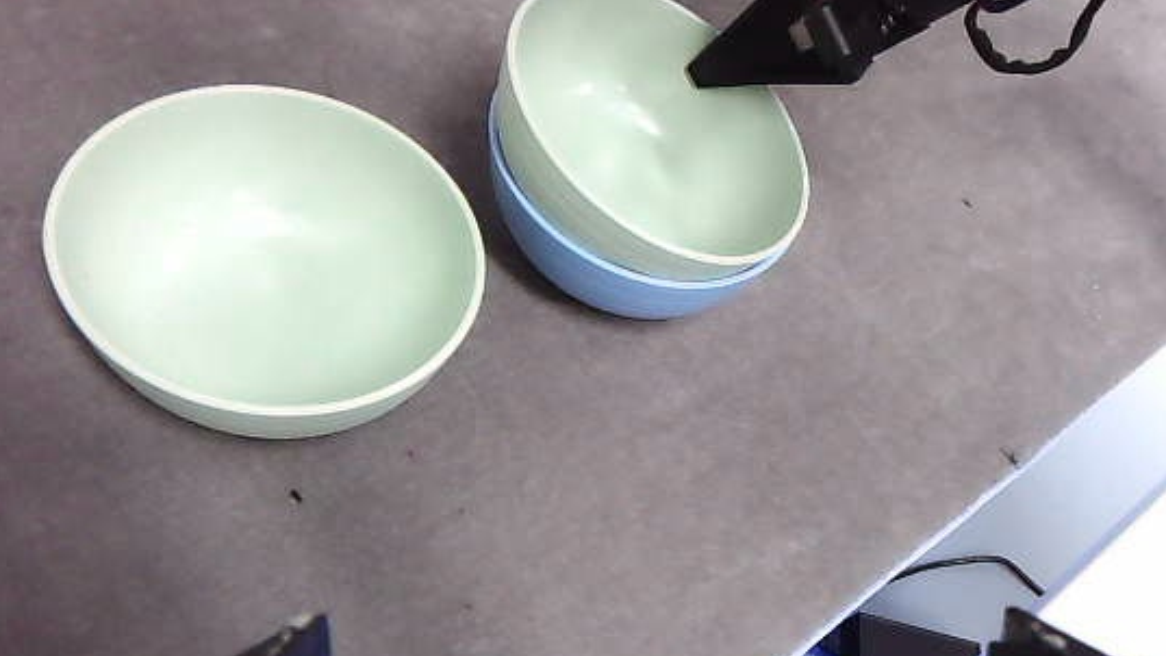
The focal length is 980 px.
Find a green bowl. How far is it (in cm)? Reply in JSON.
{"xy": [261, 248], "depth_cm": 38.2}
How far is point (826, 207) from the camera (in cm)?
51.7
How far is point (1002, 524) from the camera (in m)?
1.511
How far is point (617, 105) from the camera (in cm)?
46.0
